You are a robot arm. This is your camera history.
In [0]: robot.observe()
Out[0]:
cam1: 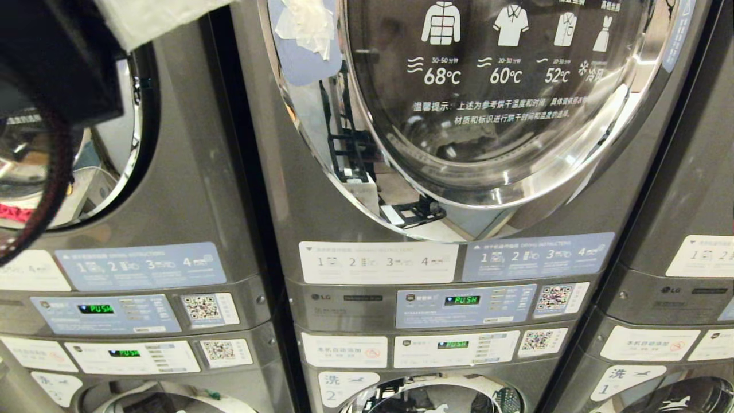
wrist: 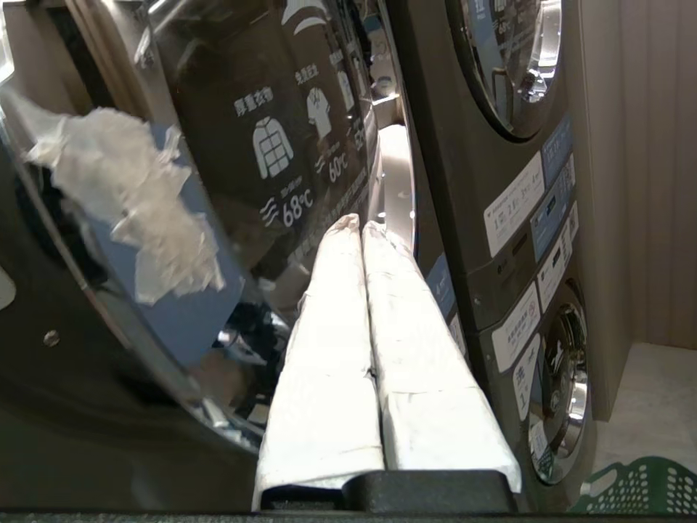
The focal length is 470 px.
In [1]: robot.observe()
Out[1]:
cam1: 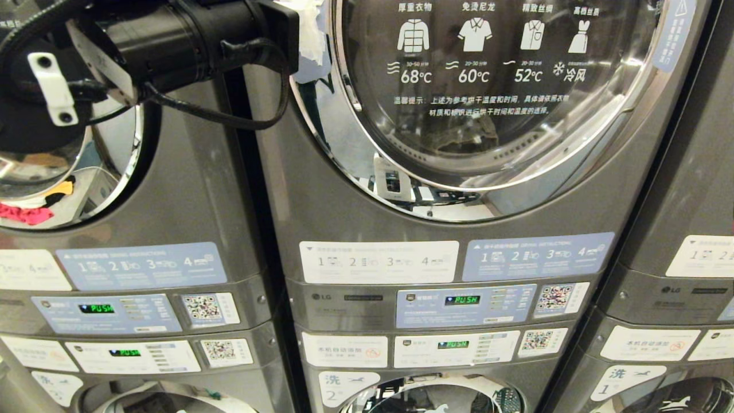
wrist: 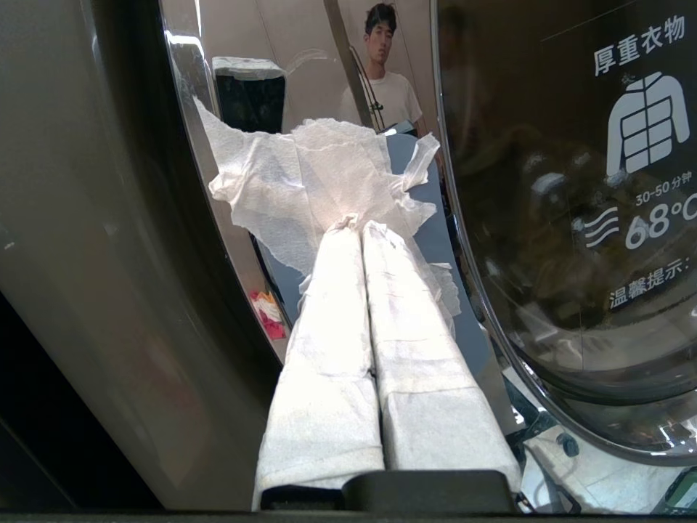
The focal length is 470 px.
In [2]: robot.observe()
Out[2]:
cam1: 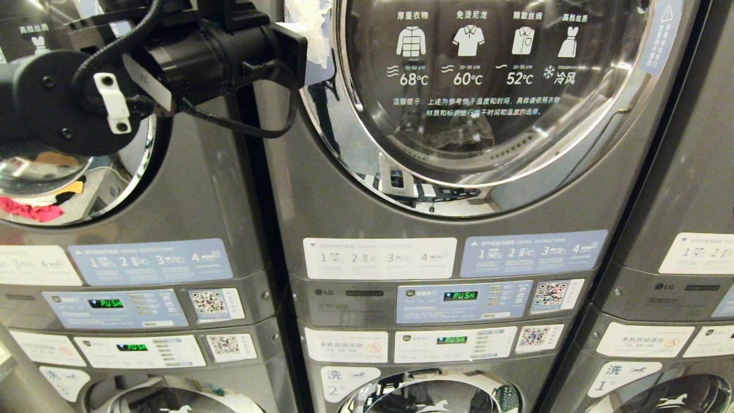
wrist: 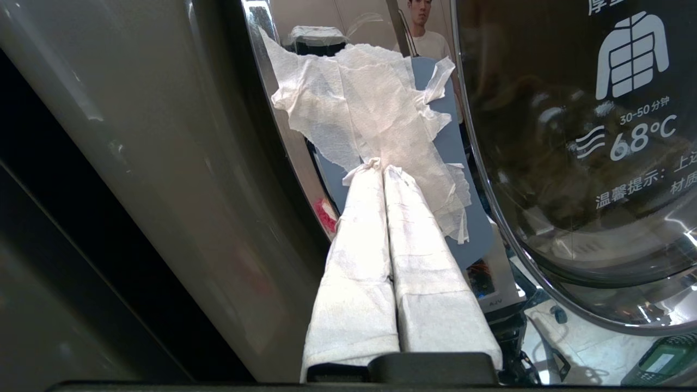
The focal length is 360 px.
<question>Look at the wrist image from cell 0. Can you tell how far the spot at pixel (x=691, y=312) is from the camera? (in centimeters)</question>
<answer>188.9</answer>
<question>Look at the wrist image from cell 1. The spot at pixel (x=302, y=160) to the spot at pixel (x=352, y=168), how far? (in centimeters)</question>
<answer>1.4</answer>
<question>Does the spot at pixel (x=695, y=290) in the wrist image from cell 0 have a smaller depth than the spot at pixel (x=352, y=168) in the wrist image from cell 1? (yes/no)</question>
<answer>no</answer>
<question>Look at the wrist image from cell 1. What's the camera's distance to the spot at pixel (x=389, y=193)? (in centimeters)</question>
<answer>13.8</answer>
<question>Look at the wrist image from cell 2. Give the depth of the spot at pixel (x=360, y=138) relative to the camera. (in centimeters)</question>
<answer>14.2</answer>
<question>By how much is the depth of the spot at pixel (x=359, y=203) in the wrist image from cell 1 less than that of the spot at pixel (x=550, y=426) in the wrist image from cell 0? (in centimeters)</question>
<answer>111.4</answer>
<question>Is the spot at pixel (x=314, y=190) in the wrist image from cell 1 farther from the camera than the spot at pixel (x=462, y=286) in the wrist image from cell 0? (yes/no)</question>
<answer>no</answer>
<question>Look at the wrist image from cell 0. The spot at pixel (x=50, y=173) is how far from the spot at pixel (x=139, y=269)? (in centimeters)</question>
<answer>4.4</answer>
